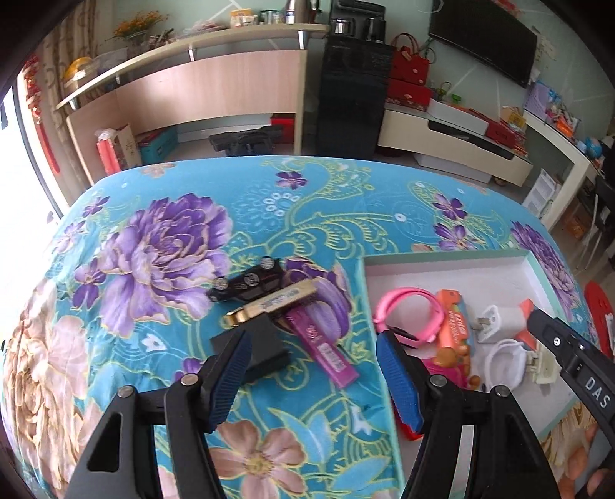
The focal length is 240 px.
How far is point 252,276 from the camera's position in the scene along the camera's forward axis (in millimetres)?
196

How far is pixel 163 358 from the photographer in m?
0.167

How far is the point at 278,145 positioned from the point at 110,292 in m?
1.272

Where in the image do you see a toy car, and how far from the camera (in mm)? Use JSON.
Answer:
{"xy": [250, 285], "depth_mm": 195}

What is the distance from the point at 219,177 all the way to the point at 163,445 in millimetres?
345

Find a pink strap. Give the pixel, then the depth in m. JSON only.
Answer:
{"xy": [407, 313], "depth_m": 0.211}

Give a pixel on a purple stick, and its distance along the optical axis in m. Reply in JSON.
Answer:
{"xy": [325, 351], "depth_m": 0.179}

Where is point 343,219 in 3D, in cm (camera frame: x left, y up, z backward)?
(-3.7, 6.2, -27.8)

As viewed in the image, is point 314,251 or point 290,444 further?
point 314,251

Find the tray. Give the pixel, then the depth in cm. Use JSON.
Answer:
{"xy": [454, 256], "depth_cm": 23.1}

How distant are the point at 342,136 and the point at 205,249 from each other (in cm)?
112.5

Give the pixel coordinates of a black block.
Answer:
[255, 351]

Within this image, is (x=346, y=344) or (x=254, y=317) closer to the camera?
(x=254, y=317)

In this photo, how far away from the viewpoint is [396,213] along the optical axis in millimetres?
294

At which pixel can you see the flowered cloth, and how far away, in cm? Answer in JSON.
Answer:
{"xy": [161, 238], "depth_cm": 24.7}

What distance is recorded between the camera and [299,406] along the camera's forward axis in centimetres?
15.9

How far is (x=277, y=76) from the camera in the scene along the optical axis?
93.3 cm

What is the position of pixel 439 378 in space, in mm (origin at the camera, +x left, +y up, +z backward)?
(-45, -38, -69)

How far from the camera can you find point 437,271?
24.3 centimetres

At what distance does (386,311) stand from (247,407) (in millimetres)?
131

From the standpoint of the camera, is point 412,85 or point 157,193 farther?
point 412,85

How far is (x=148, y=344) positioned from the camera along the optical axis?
6.75 inches

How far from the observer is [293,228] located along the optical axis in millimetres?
265
